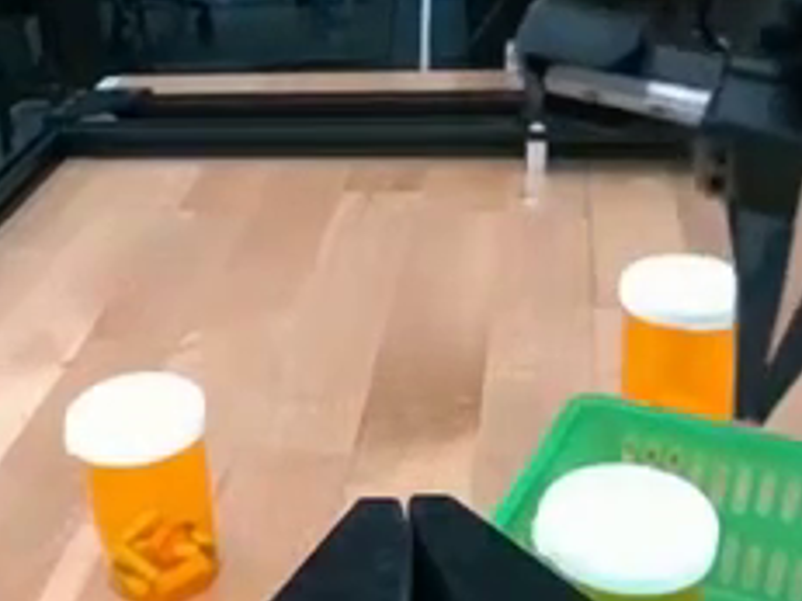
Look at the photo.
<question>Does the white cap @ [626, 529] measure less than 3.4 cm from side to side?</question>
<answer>No</answer>
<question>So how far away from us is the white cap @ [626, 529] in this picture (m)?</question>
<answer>0.286 m</answer>
